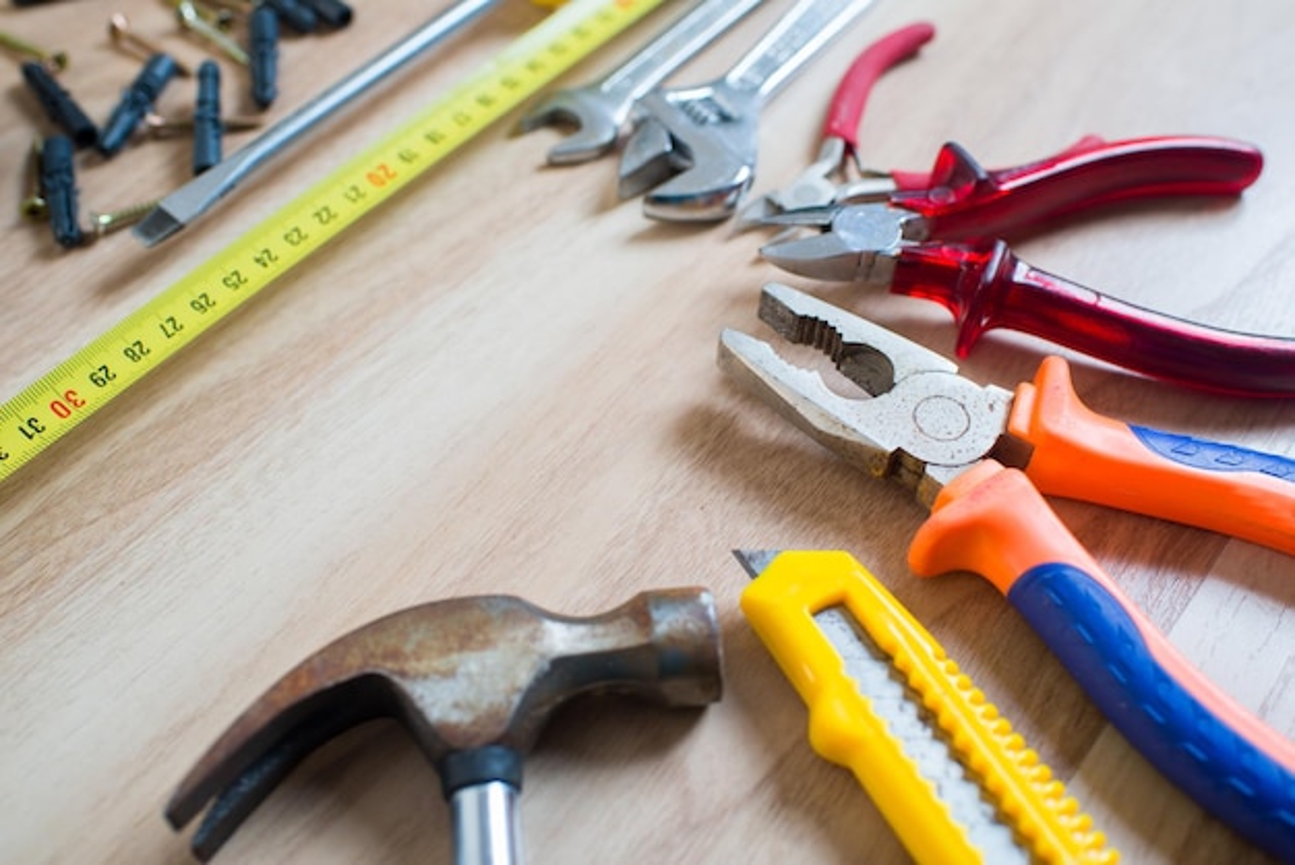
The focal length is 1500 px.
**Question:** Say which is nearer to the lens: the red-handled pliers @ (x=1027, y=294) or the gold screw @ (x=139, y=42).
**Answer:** the red-handled pliers

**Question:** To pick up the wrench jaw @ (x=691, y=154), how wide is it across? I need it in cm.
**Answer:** 3.9 cm

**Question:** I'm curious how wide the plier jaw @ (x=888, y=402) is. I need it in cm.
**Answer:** 2.7 cm

